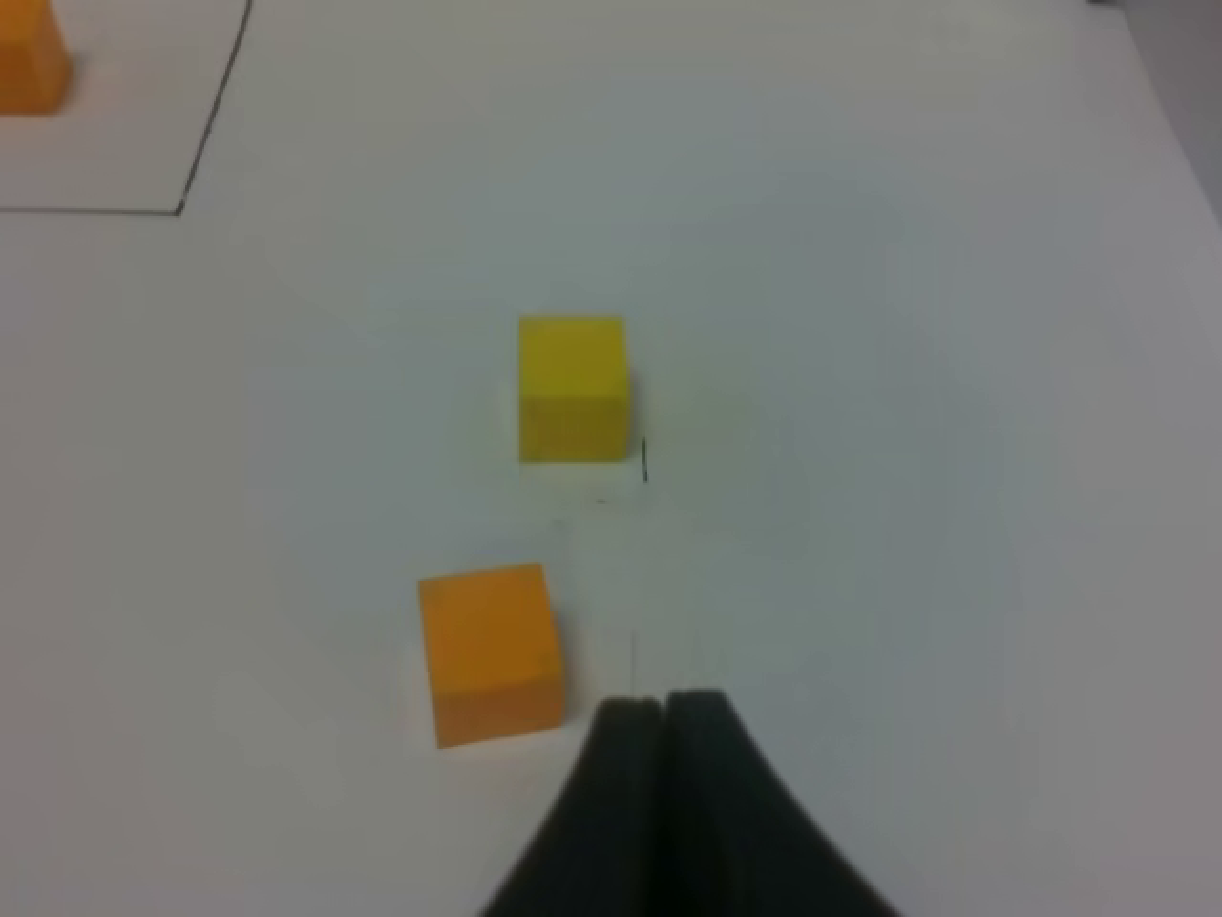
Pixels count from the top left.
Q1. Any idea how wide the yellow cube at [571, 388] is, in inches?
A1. 1.6 in

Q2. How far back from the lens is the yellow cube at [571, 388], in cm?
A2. 42.2 cm

